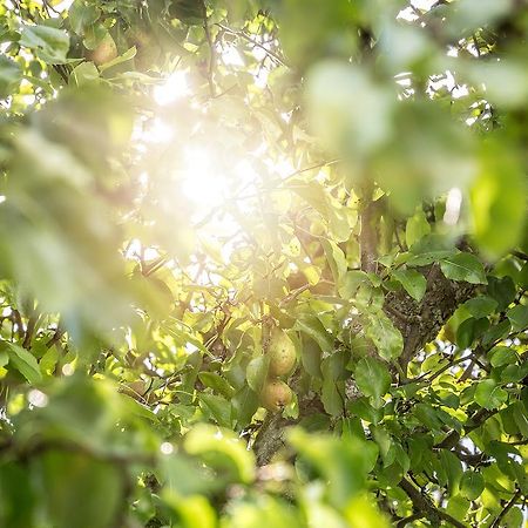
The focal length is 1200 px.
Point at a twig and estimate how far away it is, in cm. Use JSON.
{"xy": [254, 44], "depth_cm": 177.0}
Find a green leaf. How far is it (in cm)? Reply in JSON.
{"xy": [499, 200], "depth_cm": 77.9}
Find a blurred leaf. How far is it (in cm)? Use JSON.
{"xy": [222, 452], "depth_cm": 84.6}
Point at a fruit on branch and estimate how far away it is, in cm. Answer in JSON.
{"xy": [281, 353], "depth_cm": 156.2}
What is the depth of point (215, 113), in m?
1.469
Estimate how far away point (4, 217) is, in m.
0.784
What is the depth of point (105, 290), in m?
0.787
